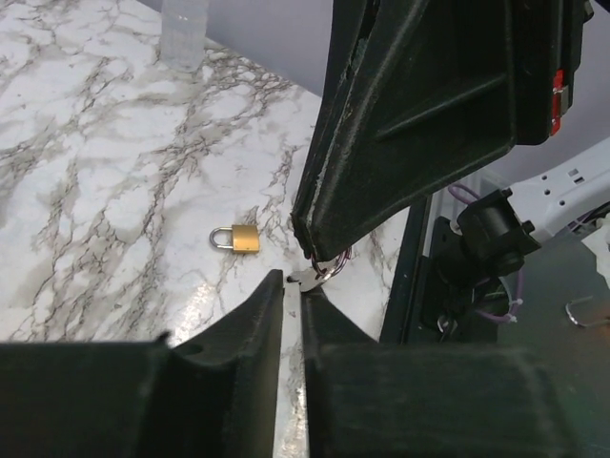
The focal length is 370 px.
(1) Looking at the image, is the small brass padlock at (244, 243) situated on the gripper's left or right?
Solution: The small brass padlock at (244, 243)? left.
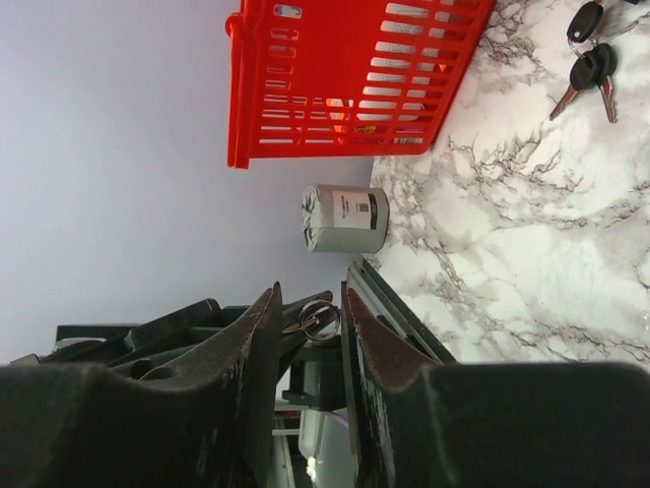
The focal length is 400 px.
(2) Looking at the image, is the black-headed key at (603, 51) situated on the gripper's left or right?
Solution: The black-headed key at (603, 51)? right.
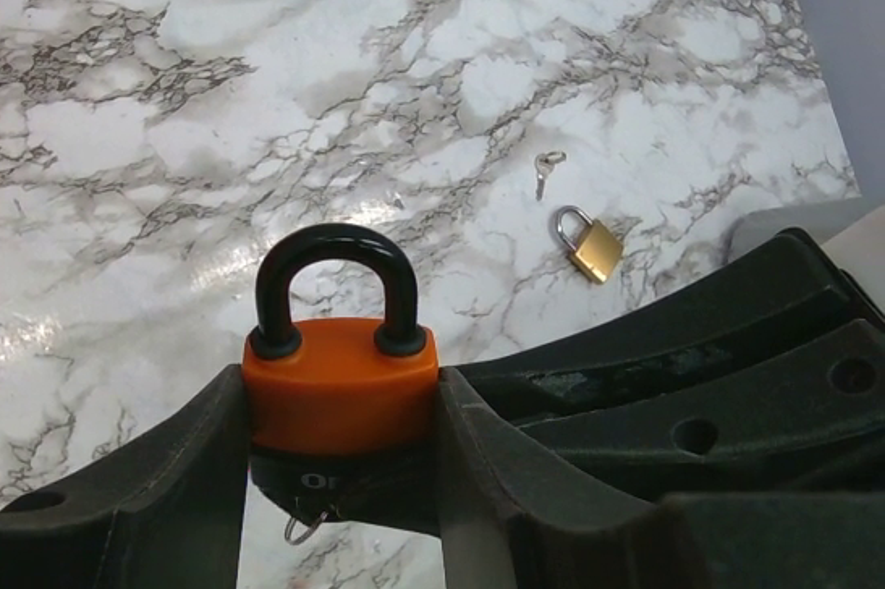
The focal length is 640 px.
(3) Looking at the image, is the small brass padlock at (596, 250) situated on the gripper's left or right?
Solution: The small brass padlock at (596, 250)? right.
